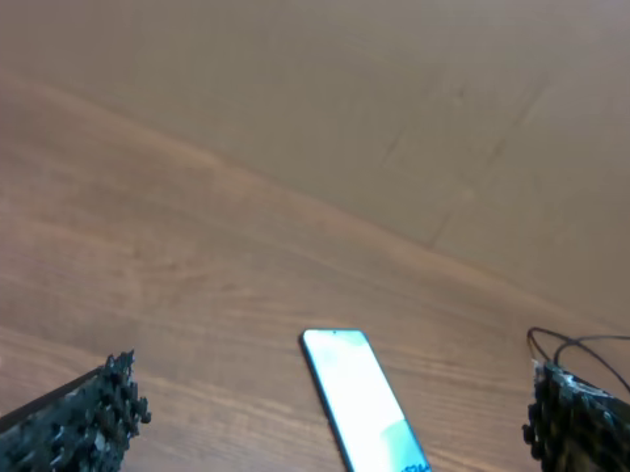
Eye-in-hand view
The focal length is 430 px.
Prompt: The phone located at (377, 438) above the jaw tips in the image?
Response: No.

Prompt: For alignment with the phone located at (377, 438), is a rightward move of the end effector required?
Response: Yes

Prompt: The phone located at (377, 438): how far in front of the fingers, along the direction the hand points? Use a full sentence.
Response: In the gripper's forward direction, the gap from the tips to the phone located at (377, 438) measures 17.1 cm.

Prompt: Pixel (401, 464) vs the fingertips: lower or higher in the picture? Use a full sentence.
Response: In the picture, pixel (401, 464) appears lower than the fingertips.

